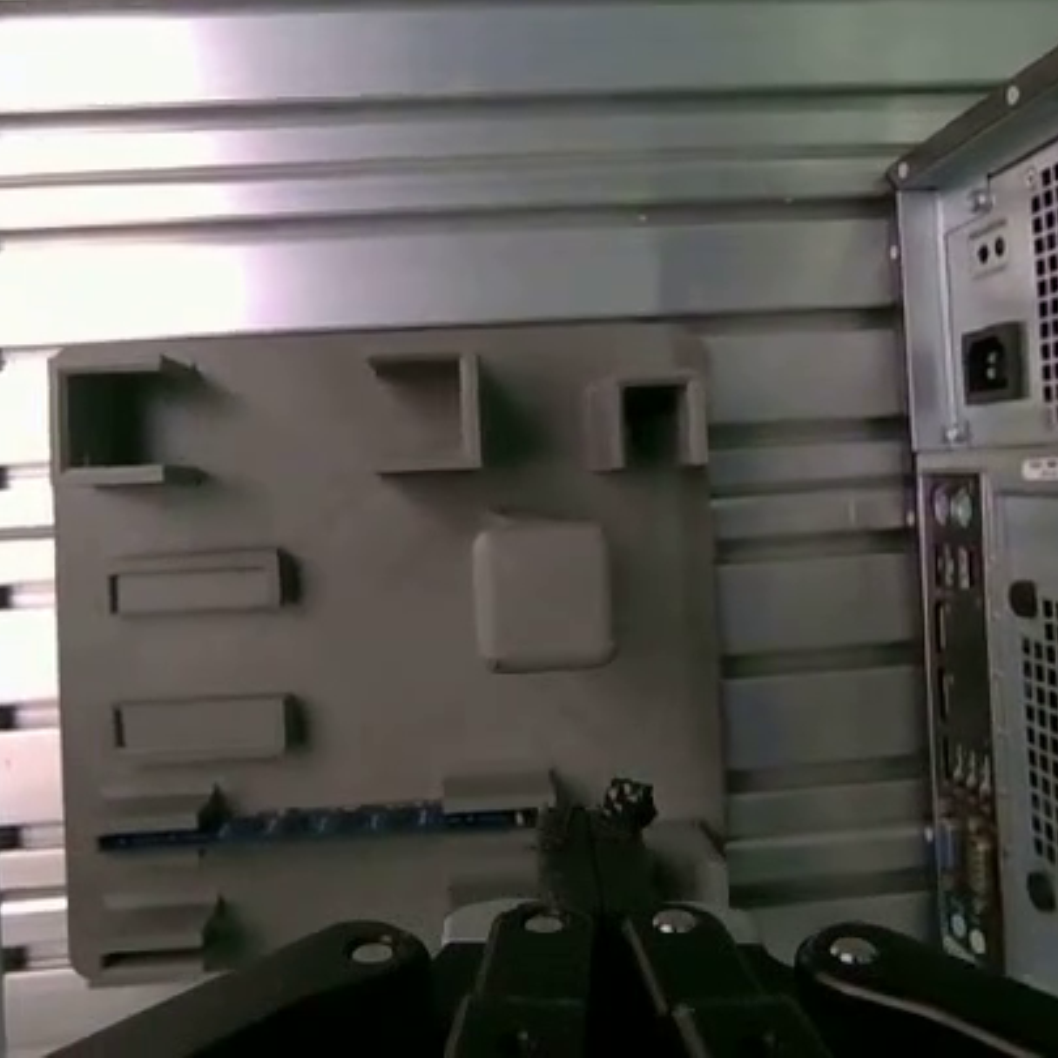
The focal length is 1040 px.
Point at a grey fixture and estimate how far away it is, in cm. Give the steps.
Position in the image: (348, 670)
Endpoints: (58, 664), (719, 636)
Apparent size = √((719 - 58)² + (664 - 636)²) = 662 px
Physical size ≈ 21.9 cm
Distance = focal length · physical size / apparent size = 1040 · 21.9 / 662 = 34.4 cm
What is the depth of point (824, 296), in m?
0.36
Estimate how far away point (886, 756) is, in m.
0.36
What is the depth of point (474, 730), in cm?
34.4
